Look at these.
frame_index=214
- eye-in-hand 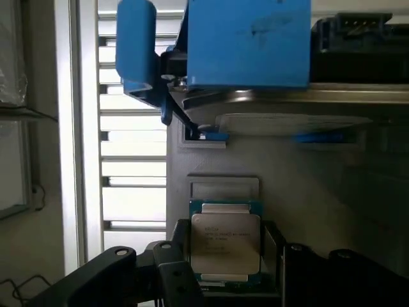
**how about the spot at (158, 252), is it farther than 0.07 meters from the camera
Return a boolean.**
True

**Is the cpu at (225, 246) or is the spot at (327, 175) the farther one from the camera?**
spot at (327, 175)

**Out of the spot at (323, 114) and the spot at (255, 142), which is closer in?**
spot at (323, 114)

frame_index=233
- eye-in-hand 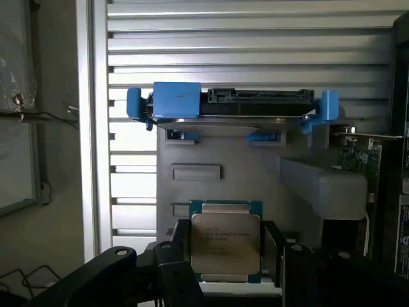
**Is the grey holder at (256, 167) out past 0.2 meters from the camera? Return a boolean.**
True

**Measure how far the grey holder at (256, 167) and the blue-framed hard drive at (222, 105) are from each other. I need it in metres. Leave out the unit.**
0.162

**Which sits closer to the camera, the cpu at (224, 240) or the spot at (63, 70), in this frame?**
cpu at (224, 240)

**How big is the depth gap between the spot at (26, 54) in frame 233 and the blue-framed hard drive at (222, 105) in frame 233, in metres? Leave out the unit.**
0.875

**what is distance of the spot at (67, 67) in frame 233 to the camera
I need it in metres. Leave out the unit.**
1.093

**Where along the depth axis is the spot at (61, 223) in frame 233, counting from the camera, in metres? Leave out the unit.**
1.164

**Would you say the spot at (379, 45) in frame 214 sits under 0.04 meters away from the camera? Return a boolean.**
False

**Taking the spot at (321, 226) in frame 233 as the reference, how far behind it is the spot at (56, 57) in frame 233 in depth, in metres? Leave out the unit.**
0.805

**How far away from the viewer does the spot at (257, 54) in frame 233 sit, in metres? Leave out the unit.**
0.291

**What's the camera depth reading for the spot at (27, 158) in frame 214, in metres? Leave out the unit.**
0.985

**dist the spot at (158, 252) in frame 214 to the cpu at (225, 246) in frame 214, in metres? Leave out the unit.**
0.051

